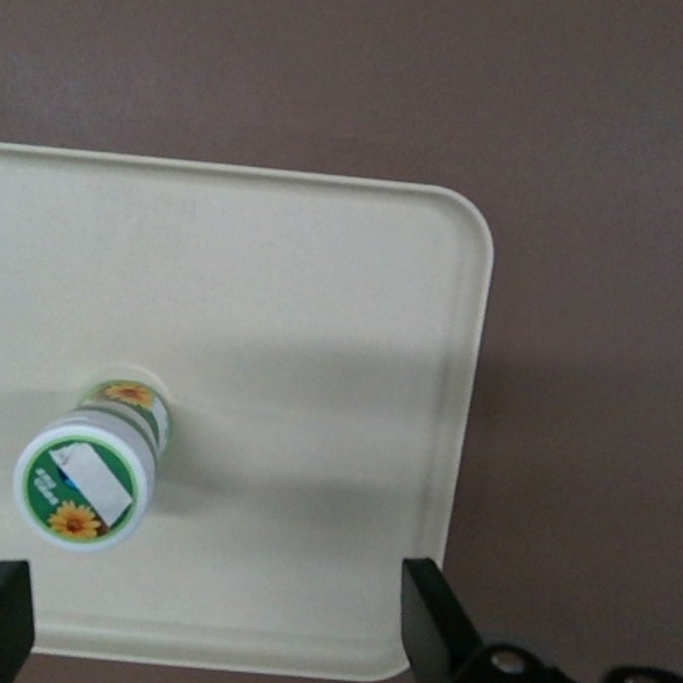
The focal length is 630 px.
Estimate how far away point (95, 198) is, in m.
0.310
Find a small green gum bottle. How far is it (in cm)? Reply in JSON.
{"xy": [92, 469], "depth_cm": 23.8}
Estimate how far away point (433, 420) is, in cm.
33.1
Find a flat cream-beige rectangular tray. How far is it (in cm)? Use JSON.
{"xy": [268, 267], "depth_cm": 31.7}
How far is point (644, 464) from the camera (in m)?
0.338
